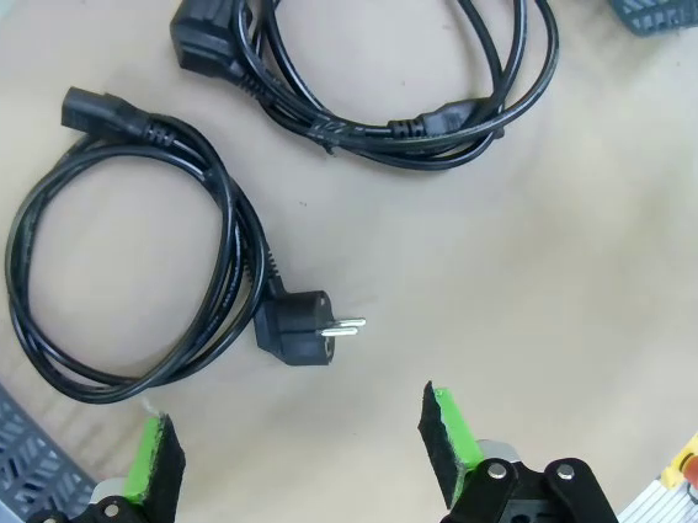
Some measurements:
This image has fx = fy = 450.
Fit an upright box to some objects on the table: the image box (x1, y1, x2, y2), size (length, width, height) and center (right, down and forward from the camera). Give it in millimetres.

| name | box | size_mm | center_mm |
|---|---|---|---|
| coiled black power cable | [5, 89, 268, 404] | [165, 137, 33] | [-119, 5, 205] |

